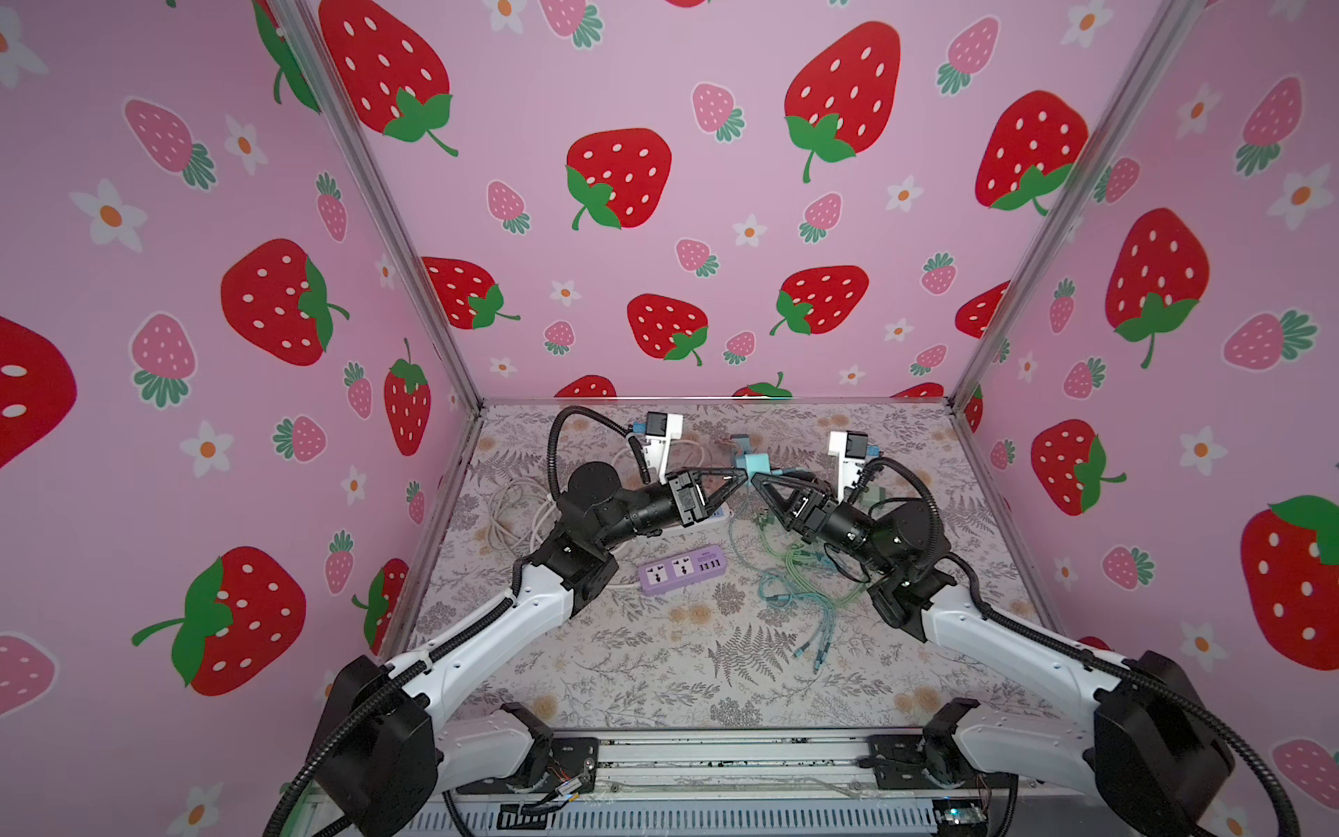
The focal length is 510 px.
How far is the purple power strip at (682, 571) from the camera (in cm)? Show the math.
Edge pixels: (638, 583), (726, 559)
Actual size ≈ 16.6 cm
Apparent size = sqrt((726 - 638)^2 + (583 - 559)^2) = 91 px
Depth = focal length * actual size / apparent size = 510 * 16.6 / 91 = 93.0 cm
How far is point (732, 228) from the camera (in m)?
0.96
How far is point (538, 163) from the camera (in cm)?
85.9
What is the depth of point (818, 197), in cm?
91.4
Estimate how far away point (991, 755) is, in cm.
60.3
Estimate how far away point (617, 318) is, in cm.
110.8
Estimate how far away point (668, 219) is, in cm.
93.7
